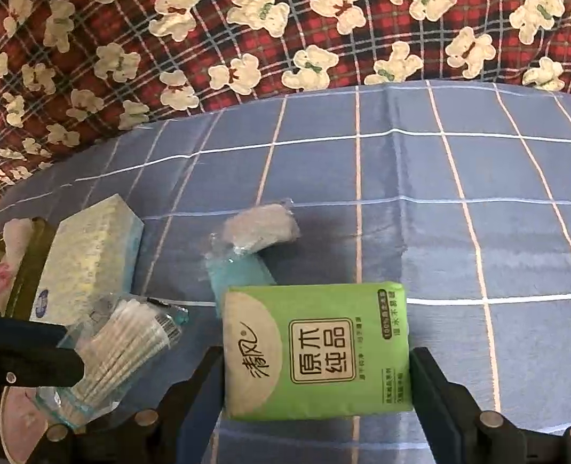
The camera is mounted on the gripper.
Along the camera's viewing axis, point (331,209) is 272 mm out.
Between point (180,274) and the green tissue pack @ (318,343), the one closer to the camera is the green tissue pack @ (318,343).
Point (217,0) appears at a camera distance of 306 mm.
The camera sees point (478,150) at a depth of 273 mm.
Depth comparison of point (356,410) and point (300,434): the farther is point (300,434).
